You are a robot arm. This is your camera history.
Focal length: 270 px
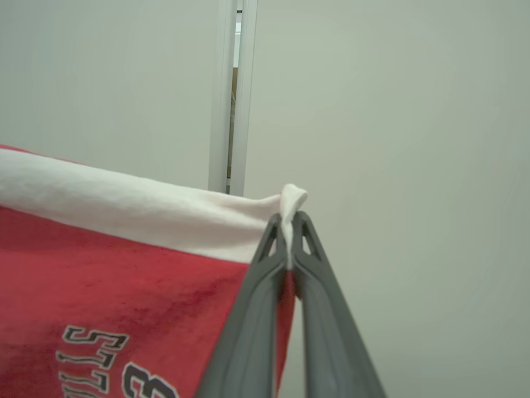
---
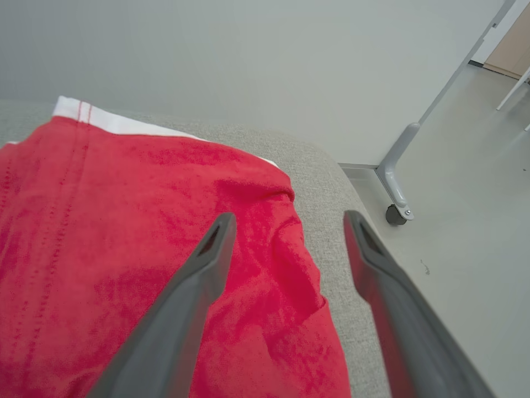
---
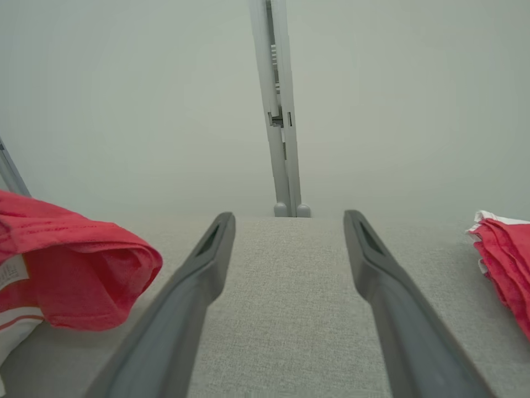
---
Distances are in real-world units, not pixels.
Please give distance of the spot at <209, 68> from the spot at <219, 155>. approx. 9.0 inches
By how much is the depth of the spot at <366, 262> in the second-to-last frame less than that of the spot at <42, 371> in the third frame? 7.4 inches
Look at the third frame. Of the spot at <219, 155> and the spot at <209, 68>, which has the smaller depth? the spot at <209, 68>
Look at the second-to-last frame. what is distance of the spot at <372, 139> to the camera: approx. 27.9 inches
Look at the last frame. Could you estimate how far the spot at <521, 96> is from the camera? approx. 20.5 inches
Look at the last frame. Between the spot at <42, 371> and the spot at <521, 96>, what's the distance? approx. 34.9 inches
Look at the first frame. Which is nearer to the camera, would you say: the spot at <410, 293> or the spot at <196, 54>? the spot at <410, 293>
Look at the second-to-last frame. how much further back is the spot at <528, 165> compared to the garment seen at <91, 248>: approx. 57.1 inches
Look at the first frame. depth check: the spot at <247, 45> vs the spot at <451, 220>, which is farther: the spot at <247, 45>
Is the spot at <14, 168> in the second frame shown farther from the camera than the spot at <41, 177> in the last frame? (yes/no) no
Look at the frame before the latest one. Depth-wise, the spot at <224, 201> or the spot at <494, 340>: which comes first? the spot at <224, 201>
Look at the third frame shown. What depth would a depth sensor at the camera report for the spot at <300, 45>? approx. 23.7 inches
